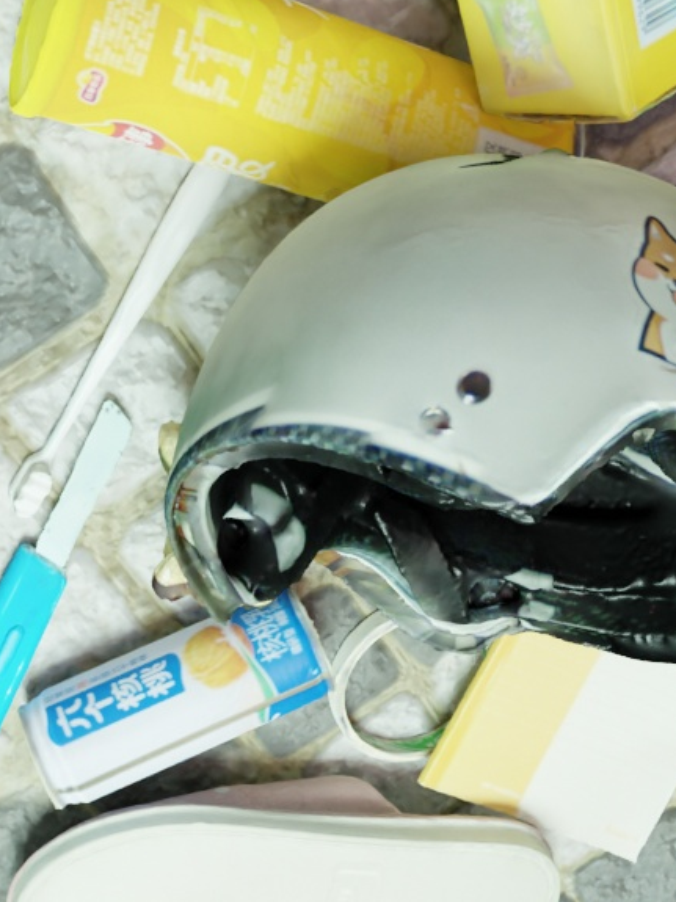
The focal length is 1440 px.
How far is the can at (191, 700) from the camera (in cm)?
64.3
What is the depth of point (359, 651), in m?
0.693
